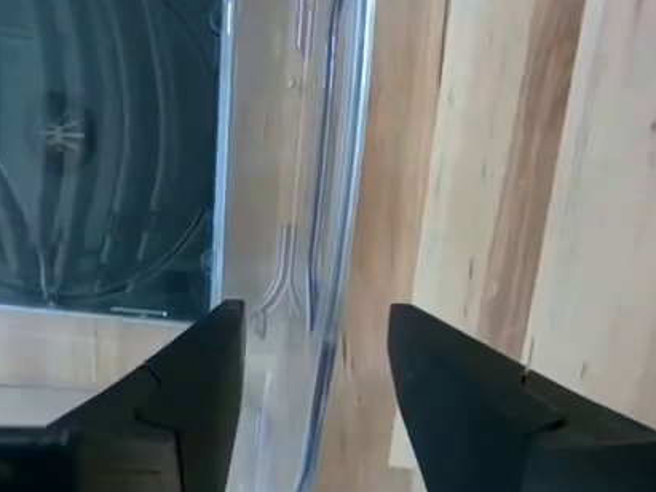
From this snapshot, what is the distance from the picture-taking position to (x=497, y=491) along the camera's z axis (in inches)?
2.75

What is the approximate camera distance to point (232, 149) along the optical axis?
186 millimetres

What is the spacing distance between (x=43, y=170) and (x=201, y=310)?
7.9 centimetres

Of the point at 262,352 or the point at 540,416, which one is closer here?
the point at 540,416

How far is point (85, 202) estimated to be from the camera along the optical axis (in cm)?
18.5

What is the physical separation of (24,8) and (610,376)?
0.828ft

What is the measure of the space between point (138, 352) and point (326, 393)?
77mm

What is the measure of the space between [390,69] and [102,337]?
0.15 meters

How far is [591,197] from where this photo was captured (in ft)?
0.63

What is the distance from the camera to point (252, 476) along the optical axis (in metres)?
0.21

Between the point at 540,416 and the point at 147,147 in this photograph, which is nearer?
the point at 540,416

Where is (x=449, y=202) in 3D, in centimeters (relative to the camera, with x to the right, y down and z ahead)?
(4.4, -1.6, 19.3)

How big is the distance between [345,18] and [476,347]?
0.14 meters

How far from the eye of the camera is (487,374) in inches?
3.00

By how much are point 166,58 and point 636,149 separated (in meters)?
0.17

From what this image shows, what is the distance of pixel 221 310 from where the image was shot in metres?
0.10

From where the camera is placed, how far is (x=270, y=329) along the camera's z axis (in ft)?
0.66

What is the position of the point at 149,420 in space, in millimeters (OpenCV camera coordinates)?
(-21, 20, 59)

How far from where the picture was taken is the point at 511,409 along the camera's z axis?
0.07 m

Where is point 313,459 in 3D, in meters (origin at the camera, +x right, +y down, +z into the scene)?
(-0.006, 0.087, 0.211)

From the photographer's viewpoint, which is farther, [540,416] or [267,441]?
[267,441]
